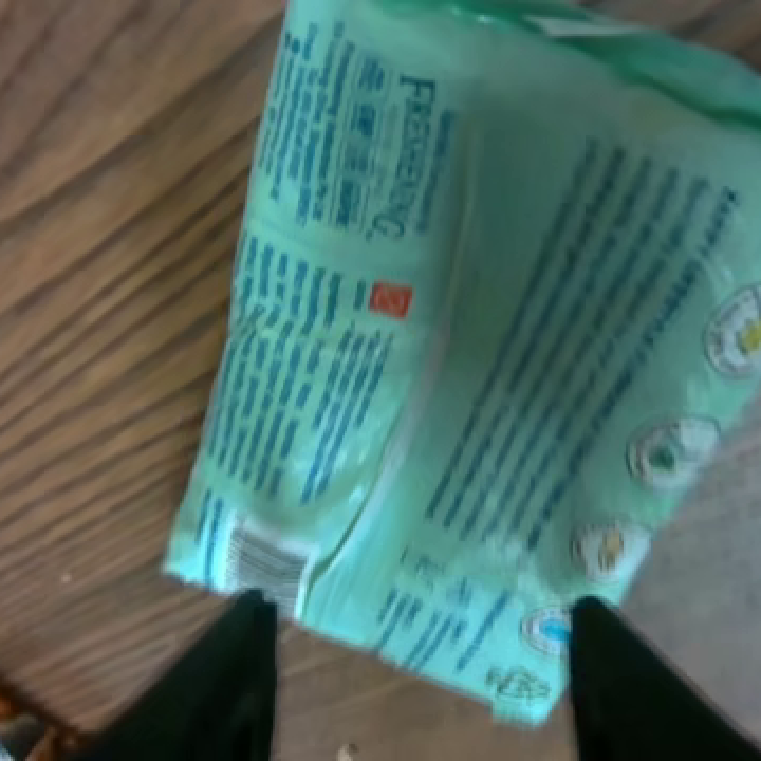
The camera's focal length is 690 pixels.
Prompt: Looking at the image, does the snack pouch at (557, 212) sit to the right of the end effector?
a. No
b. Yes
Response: b

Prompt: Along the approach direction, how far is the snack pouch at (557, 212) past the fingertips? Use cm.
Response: 1.5 centimetres

